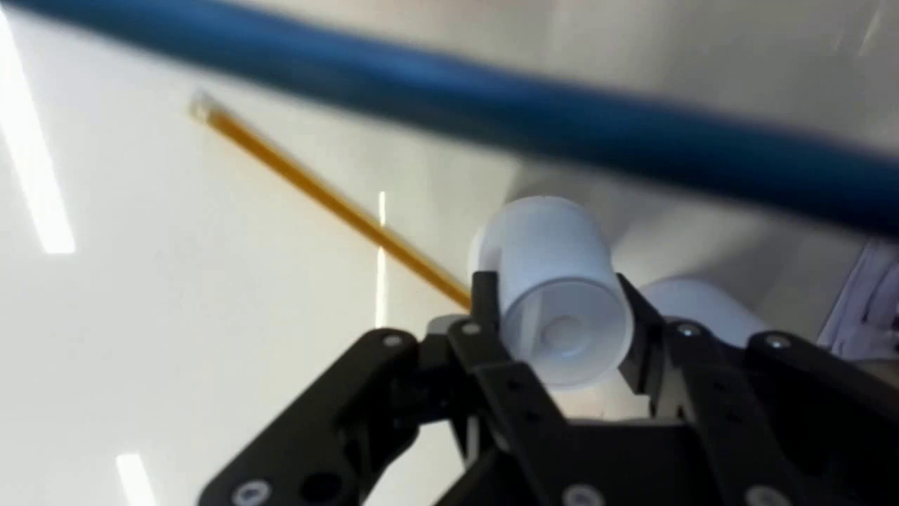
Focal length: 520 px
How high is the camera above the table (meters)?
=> 0.177
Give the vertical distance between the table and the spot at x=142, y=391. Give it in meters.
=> 0.000
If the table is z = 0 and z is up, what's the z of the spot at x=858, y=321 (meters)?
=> 0.015
